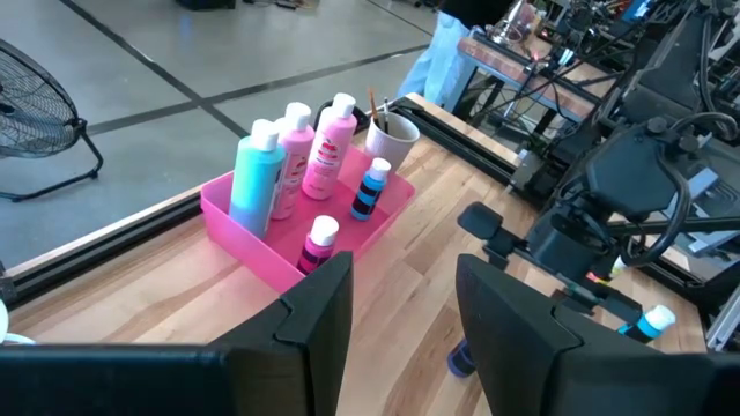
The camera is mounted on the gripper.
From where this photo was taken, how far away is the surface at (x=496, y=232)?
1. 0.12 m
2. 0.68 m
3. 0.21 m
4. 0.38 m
4. 0.38 m
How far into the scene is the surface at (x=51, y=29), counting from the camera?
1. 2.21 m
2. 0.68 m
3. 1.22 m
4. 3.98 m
1. 2.21 m
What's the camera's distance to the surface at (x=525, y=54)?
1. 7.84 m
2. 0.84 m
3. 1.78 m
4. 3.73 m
3. 1.78 m
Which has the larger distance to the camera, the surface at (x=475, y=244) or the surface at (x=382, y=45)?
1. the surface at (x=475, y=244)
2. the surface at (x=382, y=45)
2. the surface at (x=382, y=45)
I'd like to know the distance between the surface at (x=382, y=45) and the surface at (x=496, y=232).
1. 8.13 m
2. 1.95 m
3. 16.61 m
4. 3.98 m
4. 3.98 m
